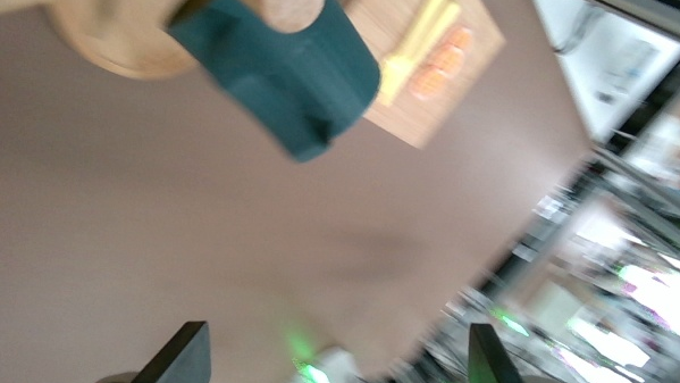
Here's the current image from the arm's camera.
Lining up with the spot located at (x=296, y=74) — what's the left/right and up/down move for the gripper in inches? No need to be exact.
Translate 1 inch left and 4 inches up.

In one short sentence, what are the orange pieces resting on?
The orange pieces are resting on a rectangular light-brown board.

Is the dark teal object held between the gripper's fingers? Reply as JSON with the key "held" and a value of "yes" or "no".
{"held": "no"}

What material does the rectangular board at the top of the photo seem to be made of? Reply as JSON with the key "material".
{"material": "wood"}

